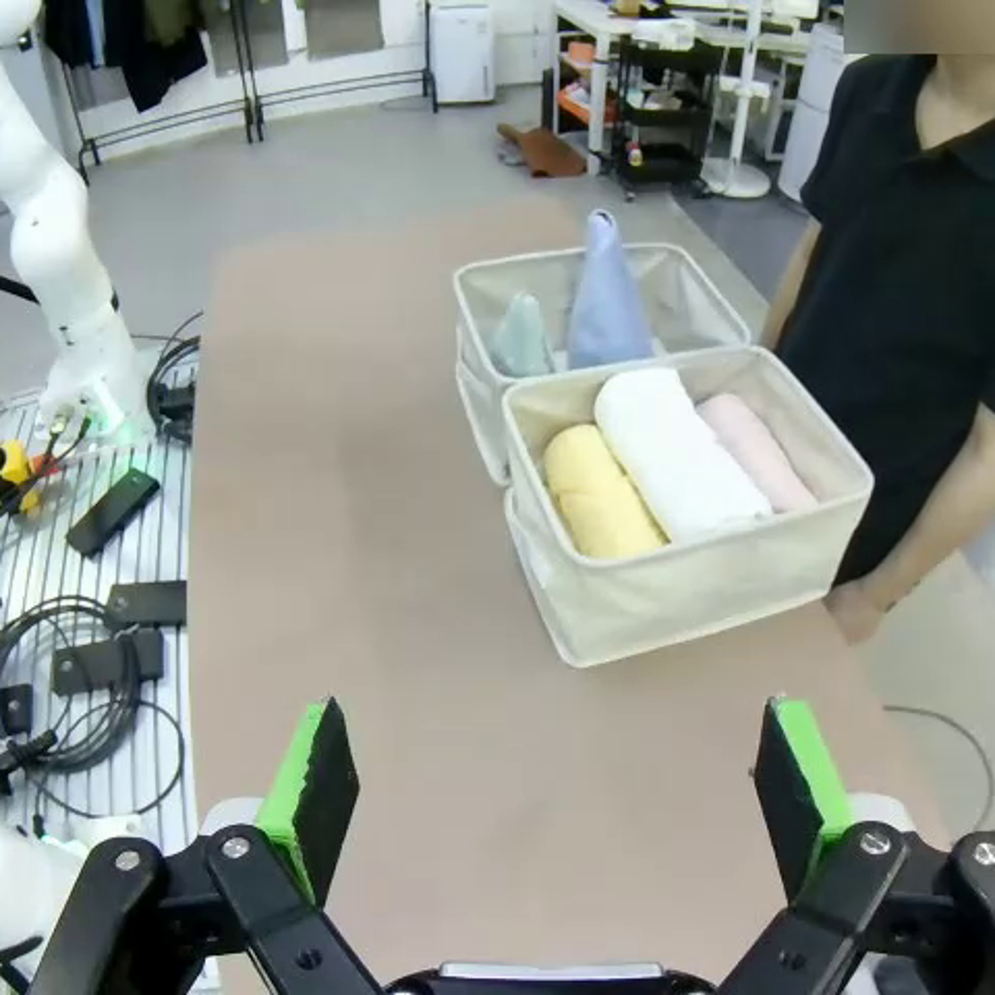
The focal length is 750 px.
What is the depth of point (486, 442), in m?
0.795
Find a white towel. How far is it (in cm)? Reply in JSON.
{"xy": [693, 486], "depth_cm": 61.7}
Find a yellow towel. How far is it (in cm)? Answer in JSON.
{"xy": [595, 498], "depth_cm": 68.1}
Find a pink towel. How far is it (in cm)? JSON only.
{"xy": [780, 475], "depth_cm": 70.3}
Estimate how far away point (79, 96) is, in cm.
306.9
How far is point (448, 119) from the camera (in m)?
3.620
